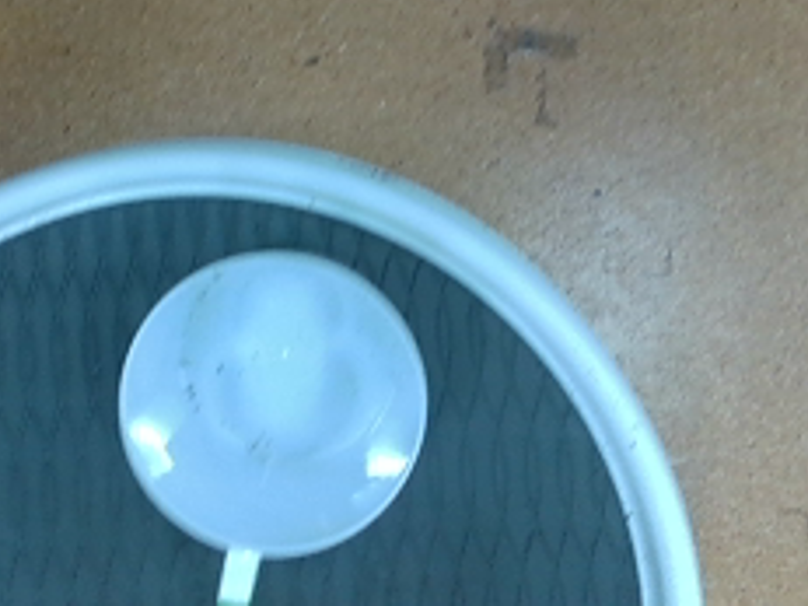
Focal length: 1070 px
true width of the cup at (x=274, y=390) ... 7 centimeters
